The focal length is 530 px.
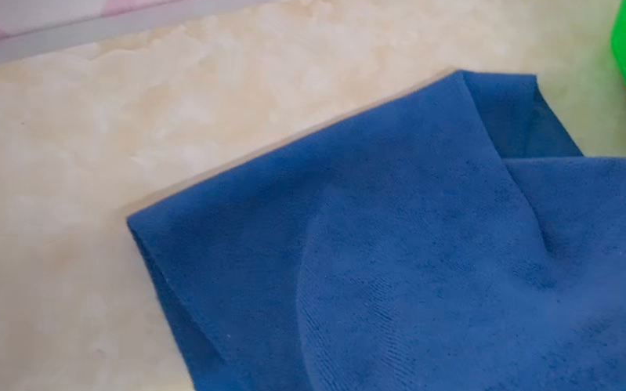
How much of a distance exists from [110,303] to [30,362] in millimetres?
42

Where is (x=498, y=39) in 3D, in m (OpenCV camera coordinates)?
(0.145, -0.115, 0.403)

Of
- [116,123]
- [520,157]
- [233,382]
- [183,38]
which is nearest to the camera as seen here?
[233,382]

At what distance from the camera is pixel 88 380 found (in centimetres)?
29.4

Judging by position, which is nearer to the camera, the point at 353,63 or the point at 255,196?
the point at 255,196

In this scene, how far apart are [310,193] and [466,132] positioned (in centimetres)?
10.9

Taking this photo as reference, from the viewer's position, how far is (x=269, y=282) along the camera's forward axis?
1.011 ft

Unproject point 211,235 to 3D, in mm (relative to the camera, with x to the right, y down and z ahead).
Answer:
(-54, 23, 326)

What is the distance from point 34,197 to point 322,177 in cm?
15.6

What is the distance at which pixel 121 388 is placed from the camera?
0.291 m

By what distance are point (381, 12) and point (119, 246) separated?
0.237 m

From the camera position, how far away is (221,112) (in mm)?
370

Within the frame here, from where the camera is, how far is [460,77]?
1.225 feet

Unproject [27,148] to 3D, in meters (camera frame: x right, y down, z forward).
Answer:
(-0.156, -0.022, 0.359)

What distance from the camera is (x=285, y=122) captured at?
367 millimetres

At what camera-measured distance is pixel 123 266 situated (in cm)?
32.3

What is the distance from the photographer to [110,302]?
0.313 metres

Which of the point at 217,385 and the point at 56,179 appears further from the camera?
the point at 56,179

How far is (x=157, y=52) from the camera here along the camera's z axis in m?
0.393

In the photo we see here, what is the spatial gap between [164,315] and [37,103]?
0.497 feet

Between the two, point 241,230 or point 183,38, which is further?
point 183,38

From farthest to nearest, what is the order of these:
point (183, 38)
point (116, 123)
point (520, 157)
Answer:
1. point (183, 38)
2. point (116, 123)
3. point (520, 157)

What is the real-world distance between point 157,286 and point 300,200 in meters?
0.089
